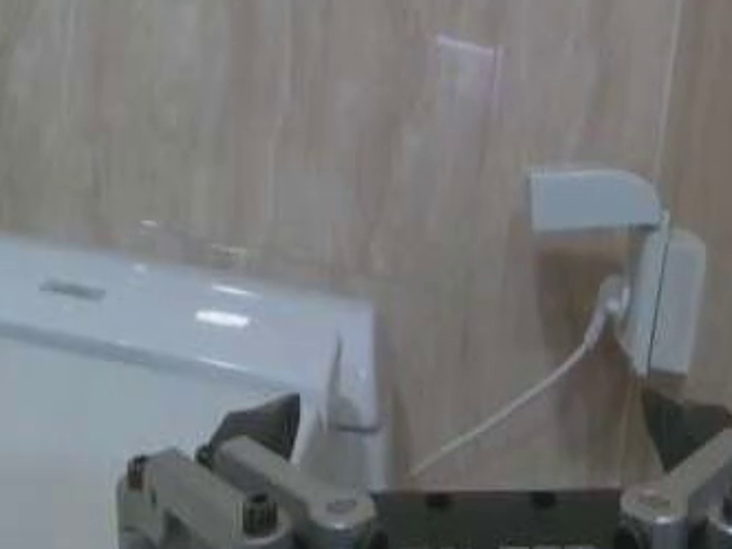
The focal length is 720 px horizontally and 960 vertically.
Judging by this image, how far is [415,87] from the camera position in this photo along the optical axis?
754mm

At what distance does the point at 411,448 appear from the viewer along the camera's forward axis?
77.6 cm

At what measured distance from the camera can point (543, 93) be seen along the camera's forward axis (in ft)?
2.395

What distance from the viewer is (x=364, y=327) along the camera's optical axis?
618mm

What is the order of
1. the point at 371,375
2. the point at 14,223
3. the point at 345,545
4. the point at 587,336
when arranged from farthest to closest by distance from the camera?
the point at 14,223
the point at 587,336
the point at 371,375
the point at 345,545

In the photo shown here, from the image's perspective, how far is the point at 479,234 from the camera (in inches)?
29.68

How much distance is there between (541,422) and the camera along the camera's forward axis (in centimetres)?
75.0

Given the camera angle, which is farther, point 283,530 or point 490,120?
point 490,120

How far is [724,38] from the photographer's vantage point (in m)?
0.581

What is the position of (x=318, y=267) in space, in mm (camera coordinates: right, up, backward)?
(-49, 7, -781)

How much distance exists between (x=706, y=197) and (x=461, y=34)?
28.6 centimetres

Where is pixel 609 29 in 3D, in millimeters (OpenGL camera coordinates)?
(257, 194, -714)

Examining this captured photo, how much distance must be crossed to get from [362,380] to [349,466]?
52 mm

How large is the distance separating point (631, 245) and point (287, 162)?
36.4 cm

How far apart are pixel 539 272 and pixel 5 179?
572 mm

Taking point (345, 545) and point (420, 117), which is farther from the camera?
point (420, 117)

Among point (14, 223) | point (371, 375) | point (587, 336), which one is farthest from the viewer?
point (14, 223)

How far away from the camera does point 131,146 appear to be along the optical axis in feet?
2.572

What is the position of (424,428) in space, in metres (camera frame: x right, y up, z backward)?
(0.064, -0.123, -0.774)

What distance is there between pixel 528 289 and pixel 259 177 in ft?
0.992

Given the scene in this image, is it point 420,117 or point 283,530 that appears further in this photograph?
point 420,117

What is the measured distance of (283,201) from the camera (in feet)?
2.552

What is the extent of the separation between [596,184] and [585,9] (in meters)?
0.192
